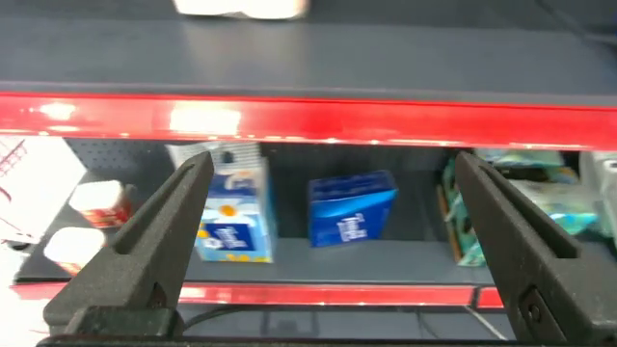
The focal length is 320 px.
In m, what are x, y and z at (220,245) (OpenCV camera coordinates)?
(-0.159, 0.129, 0.571)

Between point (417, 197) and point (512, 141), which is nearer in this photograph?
point (512, 141)

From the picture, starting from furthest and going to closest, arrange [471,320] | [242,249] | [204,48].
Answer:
[471,320]
[242,249]
[204,48]

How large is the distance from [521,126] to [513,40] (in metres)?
0.136

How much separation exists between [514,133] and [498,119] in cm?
1.9

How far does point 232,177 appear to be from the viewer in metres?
0.492

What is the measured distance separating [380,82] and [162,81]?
19.7 cm

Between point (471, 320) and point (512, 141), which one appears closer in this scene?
point (512, 141)

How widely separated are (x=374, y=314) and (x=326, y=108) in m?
0.806

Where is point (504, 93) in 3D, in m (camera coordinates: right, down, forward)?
(0.170, -0.069, 0.276)

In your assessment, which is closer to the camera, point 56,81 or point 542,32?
point 56,81

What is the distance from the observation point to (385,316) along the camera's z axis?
912mm

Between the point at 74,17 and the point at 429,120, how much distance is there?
0.435 meters

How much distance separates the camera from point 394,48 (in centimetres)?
33.3

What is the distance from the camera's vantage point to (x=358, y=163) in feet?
2.494

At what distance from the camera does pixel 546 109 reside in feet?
0.904

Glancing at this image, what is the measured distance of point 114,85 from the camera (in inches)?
11.17

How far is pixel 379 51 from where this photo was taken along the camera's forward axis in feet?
1.075

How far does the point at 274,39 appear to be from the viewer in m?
0.345

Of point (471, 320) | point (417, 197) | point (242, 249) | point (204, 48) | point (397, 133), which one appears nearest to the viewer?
point (397, 133)

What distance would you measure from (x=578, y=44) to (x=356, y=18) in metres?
0.242

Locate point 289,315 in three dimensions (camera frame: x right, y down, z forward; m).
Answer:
(-0.056, 0.412, 0.920)

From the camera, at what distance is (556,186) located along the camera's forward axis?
0.483 m
